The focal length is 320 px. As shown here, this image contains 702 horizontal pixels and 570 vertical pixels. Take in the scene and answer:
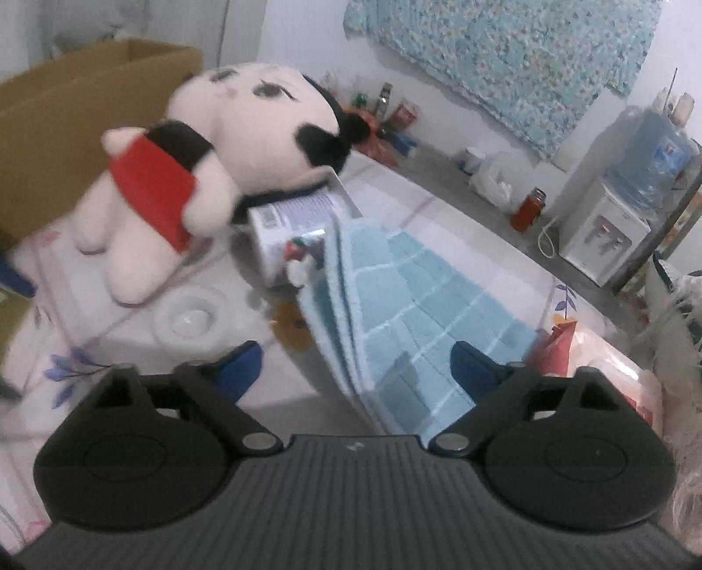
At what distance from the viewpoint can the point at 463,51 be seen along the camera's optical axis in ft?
3.798

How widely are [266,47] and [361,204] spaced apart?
4.008ft

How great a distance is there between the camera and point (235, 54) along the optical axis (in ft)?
3.674

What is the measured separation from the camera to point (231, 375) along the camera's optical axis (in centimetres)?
10.1

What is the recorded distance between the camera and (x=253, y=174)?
0.196m

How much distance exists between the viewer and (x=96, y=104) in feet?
0.584

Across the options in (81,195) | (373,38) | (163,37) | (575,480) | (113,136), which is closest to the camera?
(575,480)

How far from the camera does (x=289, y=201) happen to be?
203mm

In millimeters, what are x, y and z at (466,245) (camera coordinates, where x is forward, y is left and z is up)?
(294, -108, 28)

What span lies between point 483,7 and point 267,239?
4.997ft

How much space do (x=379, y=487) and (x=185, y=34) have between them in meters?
1.542

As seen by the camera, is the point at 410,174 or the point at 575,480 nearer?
the point at 575,480

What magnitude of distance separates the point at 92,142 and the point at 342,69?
5.160 ft

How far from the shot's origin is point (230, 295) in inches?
8.05

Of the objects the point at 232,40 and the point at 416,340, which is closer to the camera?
the point at 416,340

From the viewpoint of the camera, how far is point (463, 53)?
3.805 ft

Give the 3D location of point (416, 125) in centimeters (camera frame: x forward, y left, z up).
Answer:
(149.8, -33.0, 74.9)

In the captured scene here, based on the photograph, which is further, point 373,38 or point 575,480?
point 373,38

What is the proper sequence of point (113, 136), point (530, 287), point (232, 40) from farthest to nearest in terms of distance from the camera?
point (232, 40) → point (530, 287) → point (113, 136)

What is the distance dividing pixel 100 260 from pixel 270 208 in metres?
0.140

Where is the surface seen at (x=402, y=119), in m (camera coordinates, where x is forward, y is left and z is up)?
(1.476, -0.258, 0.764)

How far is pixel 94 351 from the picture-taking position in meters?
0.152

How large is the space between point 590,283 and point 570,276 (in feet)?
0.468
